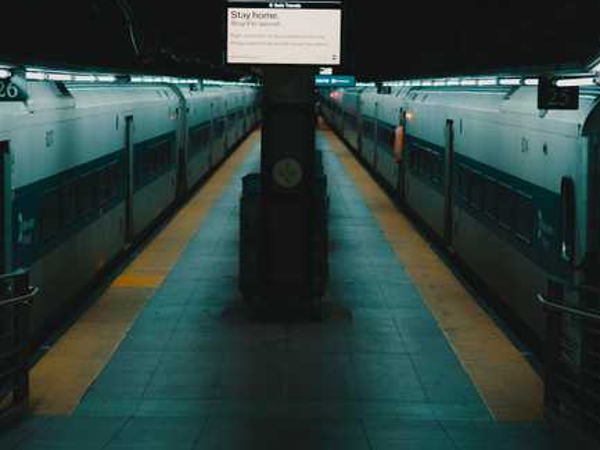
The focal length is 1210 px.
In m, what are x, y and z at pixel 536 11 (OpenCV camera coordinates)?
(5.14, -4.63, 26.16)

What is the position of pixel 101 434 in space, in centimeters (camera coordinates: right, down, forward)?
(-139, 146, 850)

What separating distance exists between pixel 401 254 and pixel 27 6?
11.4 meters

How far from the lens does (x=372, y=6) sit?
25.7 metres

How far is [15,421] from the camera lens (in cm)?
894

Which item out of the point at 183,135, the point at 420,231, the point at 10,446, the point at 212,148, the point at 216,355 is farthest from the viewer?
the point at 212,148

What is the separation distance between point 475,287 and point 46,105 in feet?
22.5

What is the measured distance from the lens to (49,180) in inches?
485

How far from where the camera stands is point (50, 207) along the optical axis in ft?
41.0

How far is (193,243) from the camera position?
19548 millimetres

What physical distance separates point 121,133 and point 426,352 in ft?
26.2

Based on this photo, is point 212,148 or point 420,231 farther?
point 212,148

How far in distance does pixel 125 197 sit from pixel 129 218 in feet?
1.50

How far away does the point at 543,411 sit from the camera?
948 cm

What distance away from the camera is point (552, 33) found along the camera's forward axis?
103 feet

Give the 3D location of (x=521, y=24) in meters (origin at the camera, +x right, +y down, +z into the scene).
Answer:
(5.36, -4.86, 29.16)

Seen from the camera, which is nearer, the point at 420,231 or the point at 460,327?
the point at 460,327

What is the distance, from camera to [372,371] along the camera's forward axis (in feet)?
35.7

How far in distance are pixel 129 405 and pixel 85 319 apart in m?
3.71

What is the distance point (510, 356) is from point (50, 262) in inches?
191

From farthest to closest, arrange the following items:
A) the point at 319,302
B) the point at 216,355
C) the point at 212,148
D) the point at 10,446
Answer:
the point at 212,148 → the point at 319,302 → the point at 216,355 → the point at 10,446

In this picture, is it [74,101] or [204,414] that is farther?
[74,101]

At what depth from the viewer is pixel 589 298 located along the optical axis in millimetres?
9926
